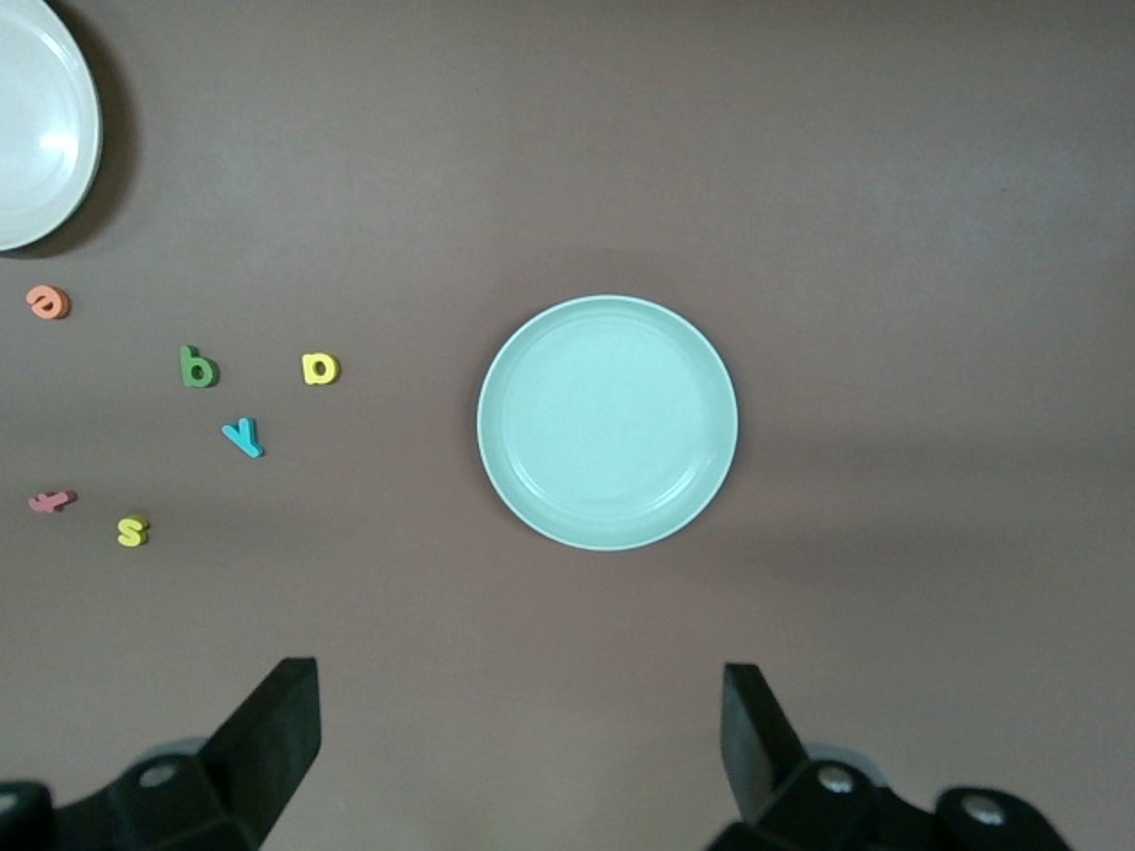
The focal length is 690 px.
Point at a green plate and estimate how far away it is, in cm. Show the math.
Pixel: (609, 403)
Opposite edges: (477, 422), (736, 422)
Span in pixels = 736 − 477 = 259 px
Actual span ≈ 19.8 cm
Depth = focal length × actual span ÷ span in pixels = 690 × 19.8 ÷ 259 = 52.7 cm
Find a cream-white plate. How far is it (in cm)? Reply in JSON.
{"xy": [48, 98], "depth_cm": 50.0}
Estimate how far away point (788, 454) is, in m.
0.550
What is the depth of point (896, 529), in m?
0.560
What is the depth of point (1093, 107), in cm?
49.5
